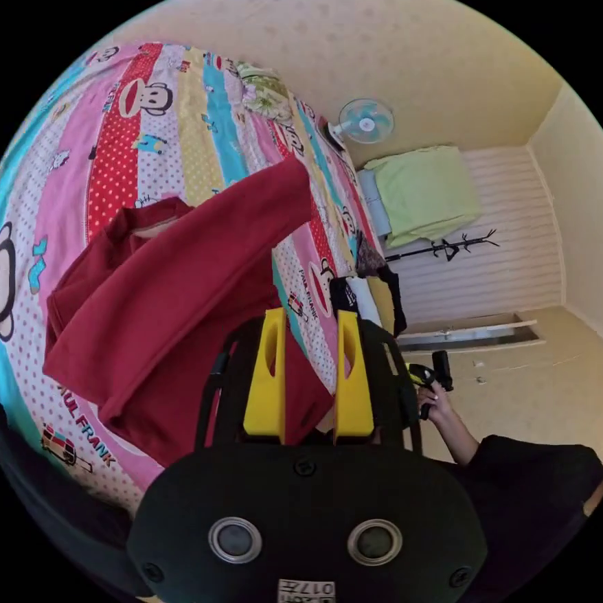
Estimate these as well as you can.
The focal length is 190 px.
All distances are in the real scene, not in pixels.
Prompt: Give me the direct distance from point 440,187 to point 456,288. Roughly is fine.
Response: about 1.23 m

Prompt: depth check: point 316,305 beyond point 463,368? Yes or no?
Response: no

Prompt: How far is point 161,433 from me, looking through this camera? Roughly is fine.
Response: about 0.22 m

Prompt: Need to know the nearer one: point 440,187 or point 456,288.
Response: point 440,187

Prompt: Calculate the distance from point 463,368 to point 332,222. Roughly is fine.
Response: about 1.69 m

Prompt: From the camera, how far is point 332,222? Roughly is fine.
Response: about 0.81 m

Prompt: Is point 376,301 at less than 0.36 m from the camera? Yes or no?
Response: no

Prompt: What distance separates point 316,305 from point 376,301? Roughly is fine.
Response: about 0.24 m

